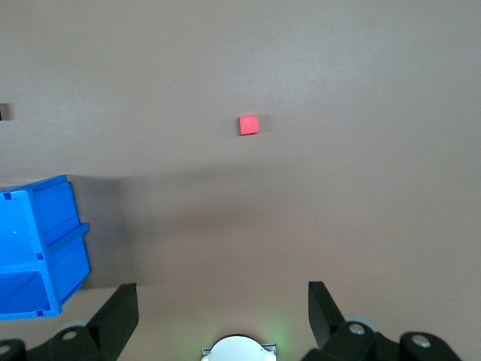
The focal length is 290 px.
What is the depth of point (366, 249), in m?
0.649
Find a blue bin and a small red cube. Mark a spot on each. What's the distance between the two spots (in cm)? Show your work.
Blue bin: pixel (43, 259), depth ≈ 51.6 cm
Small red cube: pixel (249, 122), depth ≈ 56.6 cm
Difference across the image ≈ 45.0 cm
Depth difference = 56.6 − 51.6 = 5.0 cm
Distance = √(difference across the image² + depth difference²) = √(45.0² + 5.0²) = 45.3 cm
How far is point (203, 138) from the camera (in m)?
0.610
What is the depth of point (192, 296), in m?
0.693
